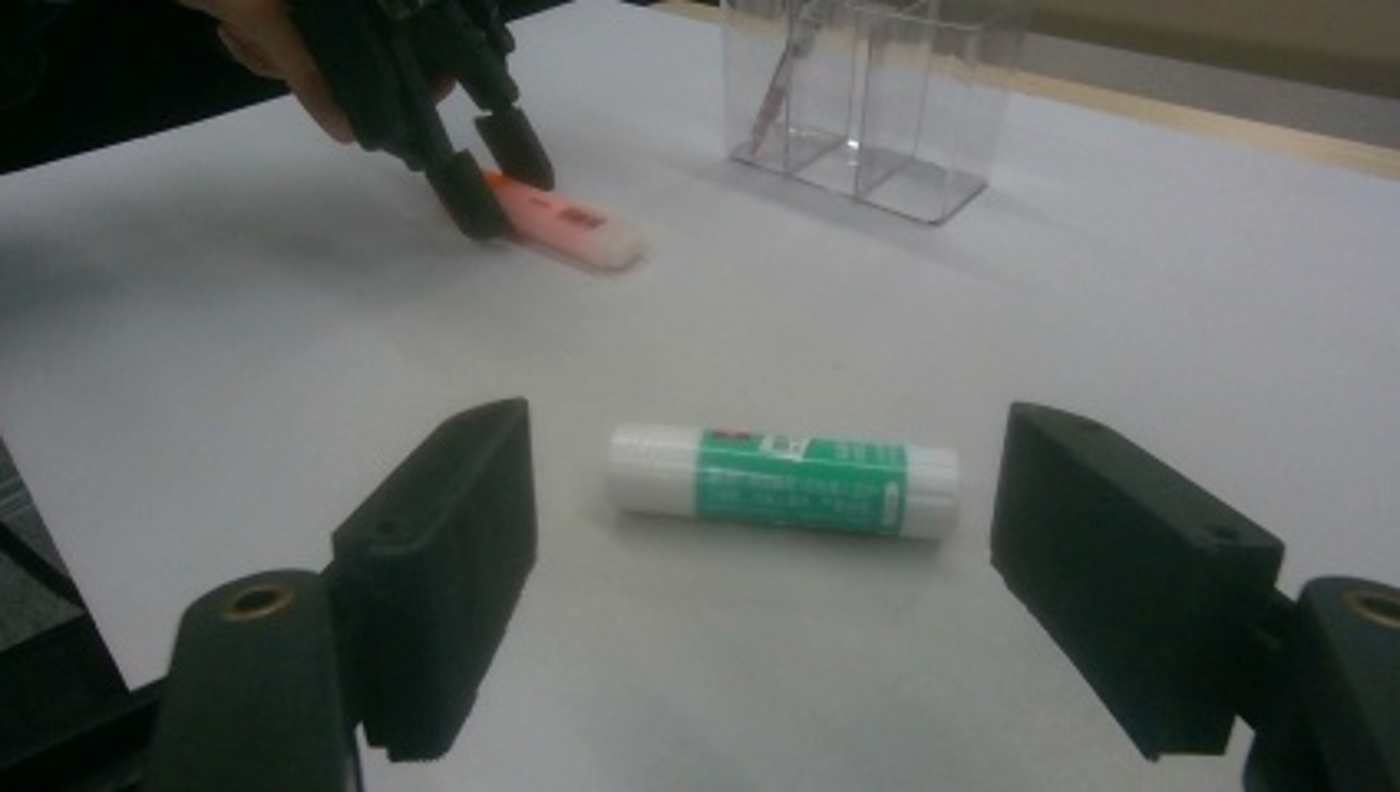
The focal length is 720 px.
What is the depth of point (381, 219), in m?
0.355
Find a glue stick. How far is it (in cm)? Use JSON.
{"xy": [708, 473], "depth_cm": 19.7}
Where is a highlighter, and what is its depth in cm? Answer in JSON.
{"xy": [579, 232], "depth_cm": 31.3}
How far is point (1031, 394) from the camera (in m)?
0.247
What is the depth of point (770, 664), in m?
0.179
